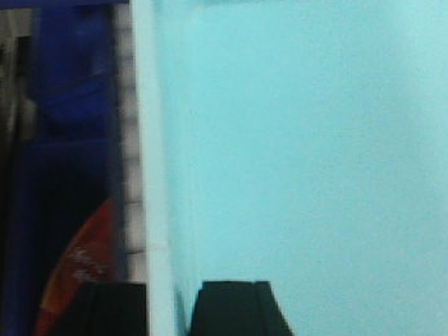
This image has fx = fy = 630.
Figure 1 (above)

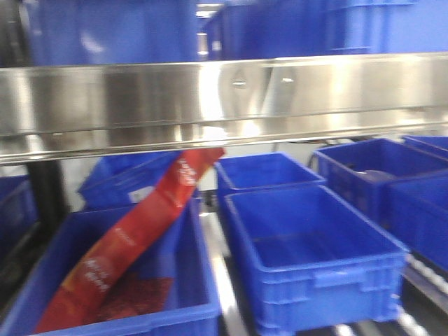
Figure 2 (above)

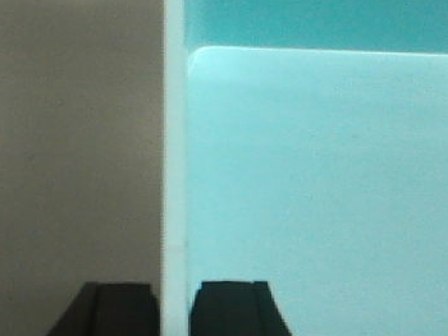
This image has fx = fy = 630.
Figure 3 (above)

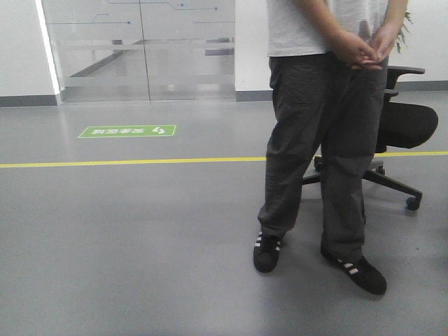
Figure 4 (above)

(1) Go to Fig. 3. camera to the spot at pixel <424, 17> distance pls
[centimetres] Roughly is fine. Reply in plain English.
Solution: I'd say 33 cm.
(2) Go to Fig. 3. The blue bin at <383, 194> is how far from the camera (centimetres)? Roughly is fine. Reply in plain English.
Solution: Approximately 27 cm.
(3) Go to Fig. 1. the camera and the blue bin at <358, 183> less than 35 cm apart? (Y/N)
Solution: Y.
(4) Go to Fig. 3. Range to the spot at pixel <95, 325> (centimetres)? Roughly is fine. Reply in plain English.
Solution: The camera is 9 cm from the spot at pixel <95, 325>.
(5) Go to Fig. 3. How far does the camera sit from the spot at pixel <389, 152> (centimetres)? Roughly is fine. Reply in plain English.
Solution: It's about 31 cm away.
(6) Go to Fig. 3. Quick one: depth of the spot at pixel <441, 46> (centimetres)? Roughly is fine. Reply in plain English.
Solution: The depth is 40 cm.
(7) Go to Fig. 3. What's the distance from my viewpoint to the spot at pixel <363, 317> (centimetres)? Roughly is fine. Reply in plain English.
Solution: Around 21 cm.
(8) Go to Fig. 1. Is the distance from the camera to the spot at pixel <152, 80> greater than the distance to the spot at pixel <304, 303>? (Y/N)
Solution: N.
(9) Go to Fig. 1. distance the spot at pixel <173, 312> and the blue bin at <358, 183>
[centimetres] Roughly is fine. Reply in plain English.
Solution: Best guess: 13 cm.
